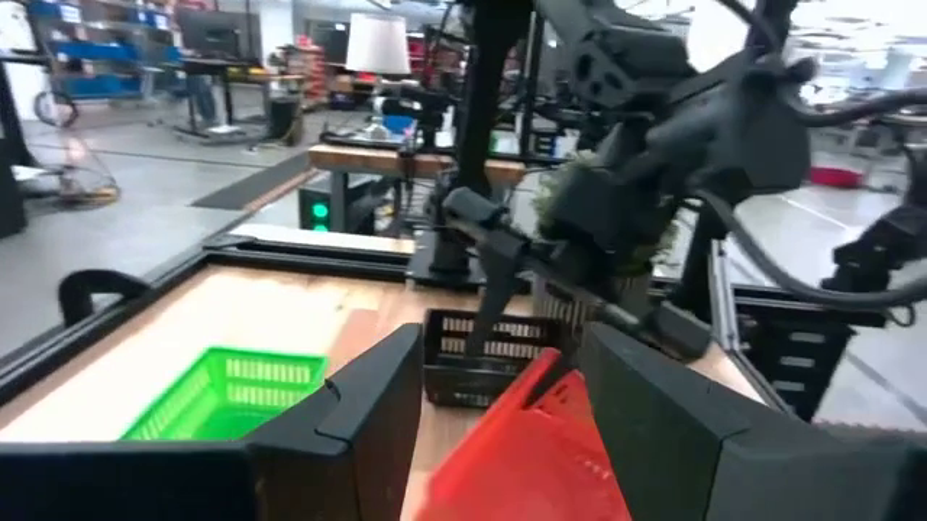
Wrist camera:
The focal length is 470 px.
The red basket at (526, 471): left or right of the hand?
Right.

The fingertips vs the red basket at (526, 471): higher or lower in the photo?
Higher.

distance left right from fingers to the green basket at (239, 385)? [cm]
Left 21.7 cm.

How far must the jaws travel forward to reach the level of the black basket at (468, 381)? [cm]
~27.5 cm.

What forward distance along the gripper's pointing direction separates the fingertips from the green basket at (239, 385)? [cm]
~26.2 cm.

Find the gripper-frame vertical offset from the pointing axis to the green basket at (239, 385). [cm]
Down 19.2 cm.

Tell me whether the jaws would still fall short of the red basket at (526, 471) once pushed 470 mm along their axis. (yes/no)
No.

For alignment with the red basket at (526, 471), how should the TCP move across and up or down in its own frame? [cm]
Right 3.8 cm; down 23.4 cm.

